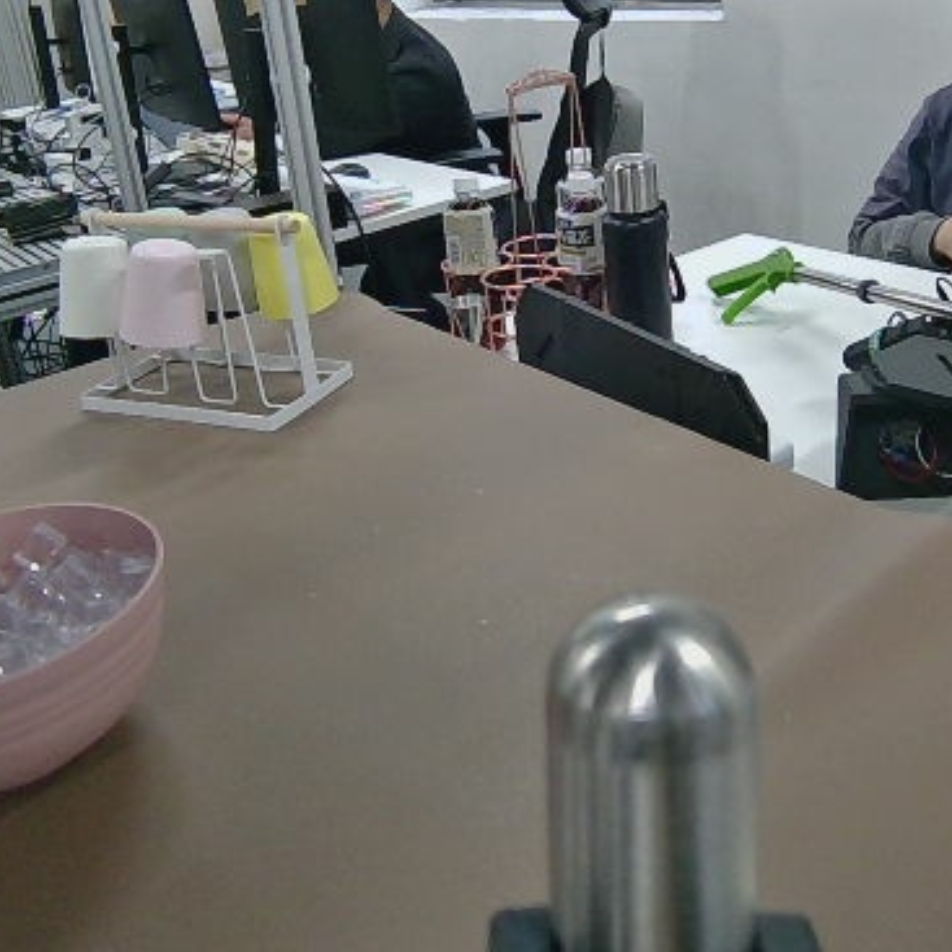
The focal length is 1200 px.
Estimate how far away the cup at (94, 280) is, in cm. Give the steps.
Actual size ≈ 9.2 cm
Edges: (94, 237), (94, 338)
Size in the image = 338 - 237 = 101 px
Depth = focal length × actual size / size in the image = 1200 × 9.2 / 101 = 109.3 cm
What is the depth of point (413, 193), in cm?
226.9
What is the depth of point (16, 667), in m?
0.647
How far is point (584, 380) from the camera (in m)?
1.158
